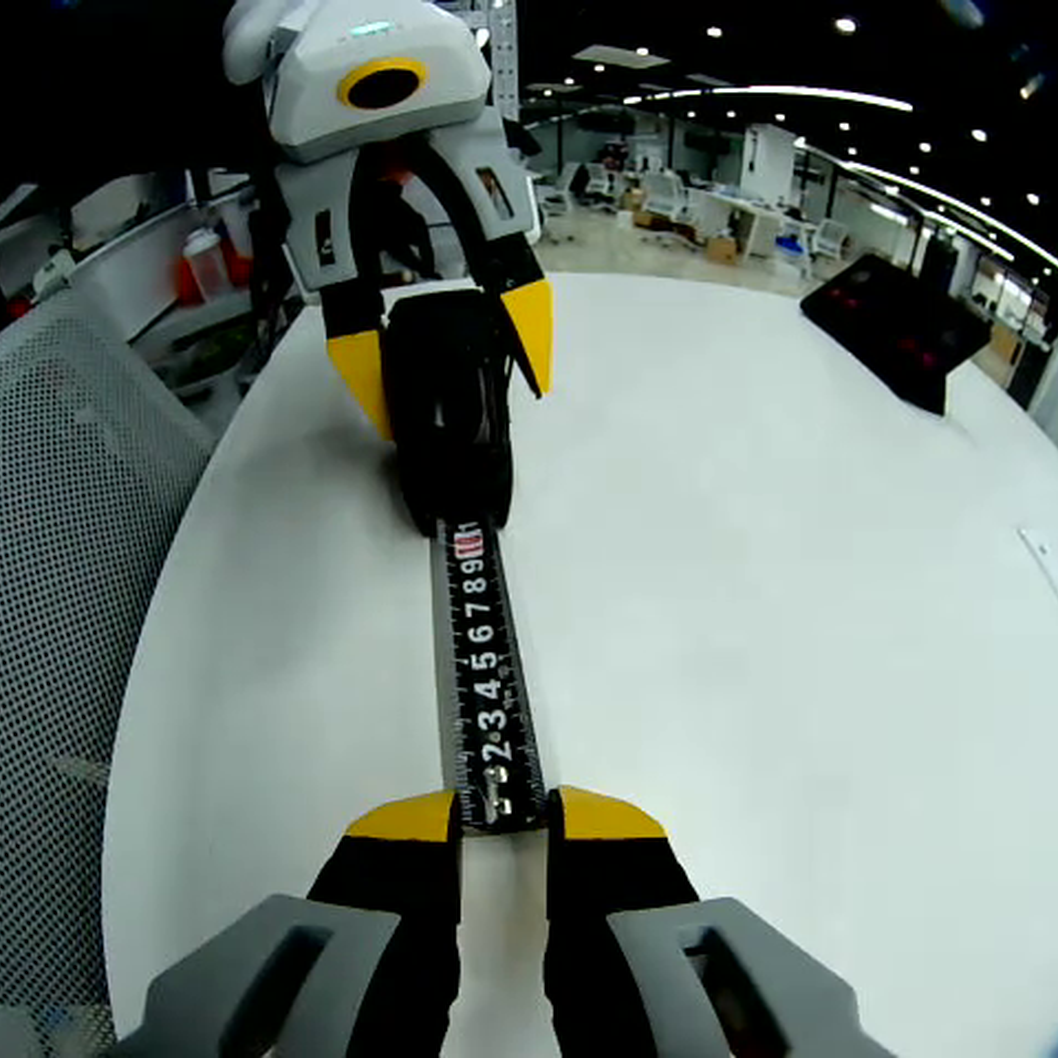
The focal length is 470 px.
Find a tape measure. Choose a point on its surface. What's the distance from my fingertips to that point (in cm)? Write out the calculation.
Where the fingertips would meet: pixel (519, 774), depth ≈ 12.5 cm
Tape measure: pixel (497, 781), depth ≈ 11.7 cm
Ahead = object depth − fingertip depth = 11.7 − 12.5 = -0.8 cm
Right of the fingertips ≈ -0.6 cm
Down from the fingertips ≈ -0.2 cm
Total distance = √(ahead² + right² + down²) = √((-0.8)² + (-0.6)² + (-0.2)²) = 1.0 cm
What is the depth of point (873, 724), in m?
0.129
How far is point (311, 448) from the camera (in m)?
0.241
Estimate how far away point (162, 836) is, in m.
0.109
